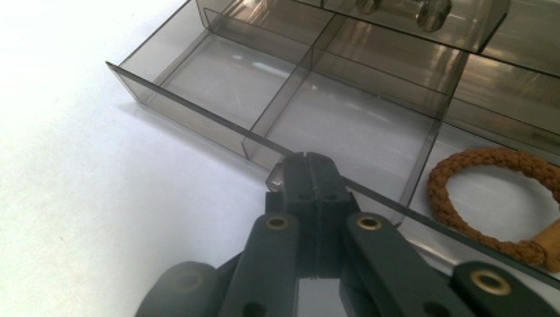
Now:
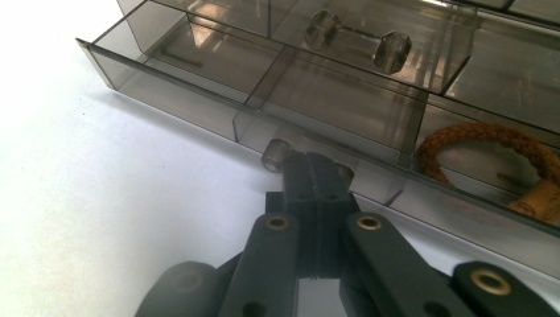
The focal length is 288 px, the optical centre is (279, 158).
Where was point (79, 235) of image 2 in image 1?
[160, 172]
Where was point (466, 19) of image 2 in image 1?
out of view
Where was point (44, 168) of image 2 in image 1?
[129, 120]
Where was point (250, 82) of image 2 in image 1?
[299, 51]
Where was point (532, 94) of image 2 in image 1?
out of view
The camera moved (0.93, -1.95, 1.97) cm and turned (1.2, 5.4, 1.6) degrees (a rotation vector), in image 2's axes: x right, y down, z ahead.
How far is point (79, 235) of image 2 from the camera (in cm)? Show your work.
Match in image 1: (160, 172)
Lens distortion: small
Corrected for the turn = (160, 172) rotated by (-1.2, -5.4, -1.6) degrees = (127, 183)
Parallax in y = 183 - 235 = -52 px
Pixels from centre = 183 - 158 = 25 px
Depth = (focal length * move down - pixels from centre * move ahead) / parallax = (288 * (-1.95) - 25 * 1.97) / (-52) = (-561.6 - 49.25) / (-52) = -610.85 / (-52) = 11.7 cm
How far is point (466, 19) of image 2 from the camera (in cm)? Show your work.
Match in image 1: out of view, so can't triangulate
Estimated depth: about 8.3 cm
